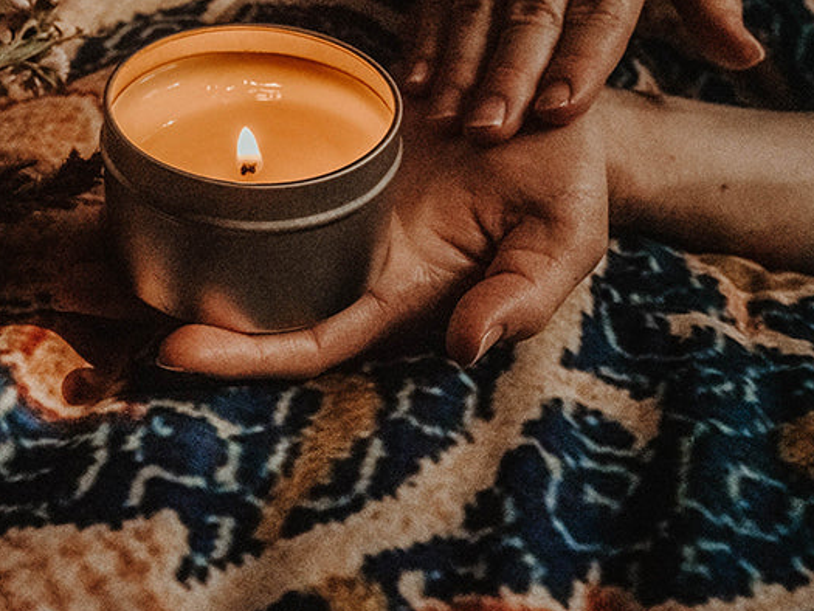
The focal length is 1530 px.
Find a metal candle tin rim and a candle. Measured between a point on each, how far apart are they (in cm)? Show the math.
Metal candle tin rim: at (250, 194), depth ~ 36.9 cm
Candle: at (250, 174), depth ~ 40.0 cm
Difference in the image plane ~ 0.4 cm
Depth difference = 40.0 - 36.9 = 3.1 cm
Total distance = sqrt(difference in the image plane**2 + depth difference**2) = sqrt(0.4**2 + 3.1**2) = 3.1 cm
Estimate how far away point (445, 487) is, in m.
0.39
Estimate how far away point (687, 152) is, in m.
0.50
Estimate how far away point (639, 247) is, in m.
0.48
